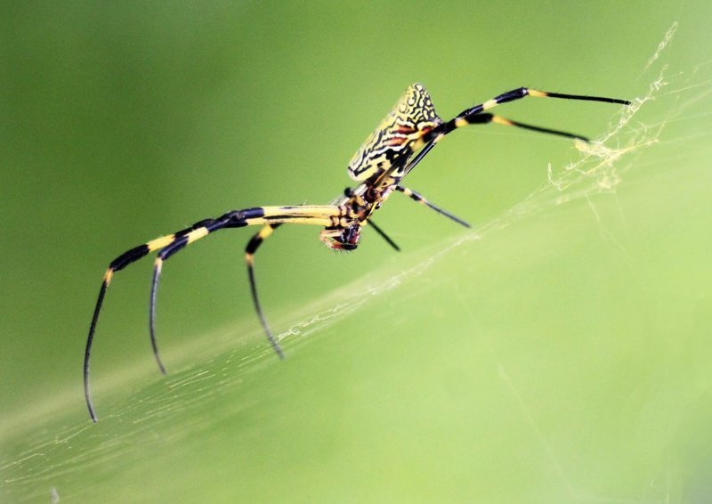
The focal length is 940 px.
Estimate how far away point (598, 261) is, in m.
0.138
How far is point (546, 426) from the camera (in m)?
0.127
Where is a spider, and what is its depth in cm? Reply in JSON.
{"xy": [351, 207], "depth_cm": 13.3}
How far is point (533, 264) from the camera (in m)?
0.142
